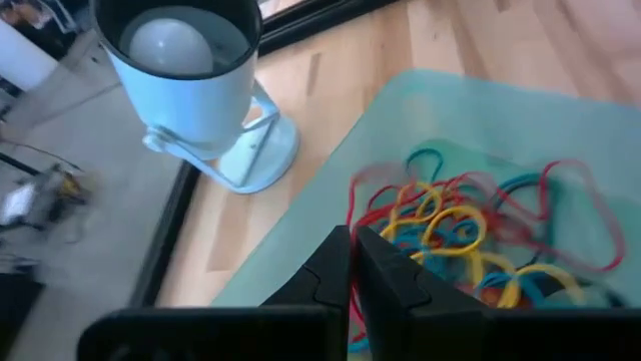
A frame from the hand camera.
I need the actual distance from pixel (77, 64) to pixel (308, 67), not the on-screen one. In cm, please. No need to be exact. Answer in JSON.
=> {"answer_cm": 523}
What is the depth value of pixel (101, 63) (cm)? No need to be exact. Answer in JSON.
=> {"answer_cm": 391}
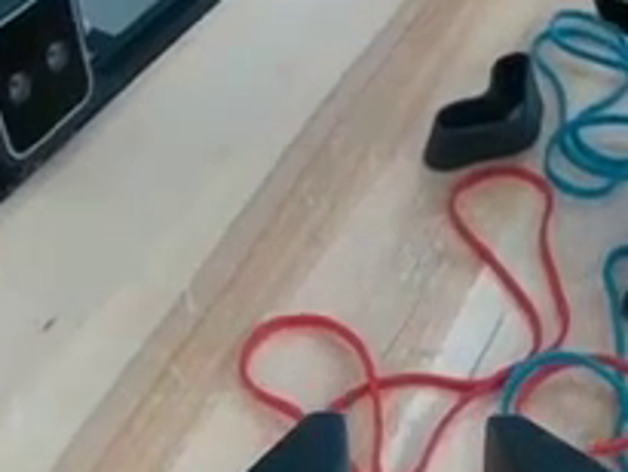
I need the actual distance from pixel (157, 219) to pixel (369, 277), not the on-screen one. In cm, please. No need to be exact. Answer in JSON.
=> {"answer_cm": 7}
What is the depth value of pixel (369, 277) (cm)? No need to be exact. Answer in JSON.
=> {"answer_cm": 29}
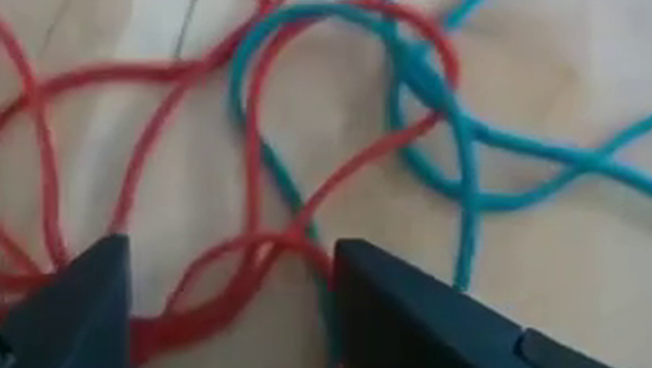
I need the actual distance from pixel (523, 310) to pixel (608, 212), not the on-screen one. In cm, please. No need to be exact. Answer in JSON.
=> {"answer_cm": 3}
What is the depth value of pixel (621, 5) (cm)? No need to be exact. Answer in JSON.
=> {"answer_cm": 16}
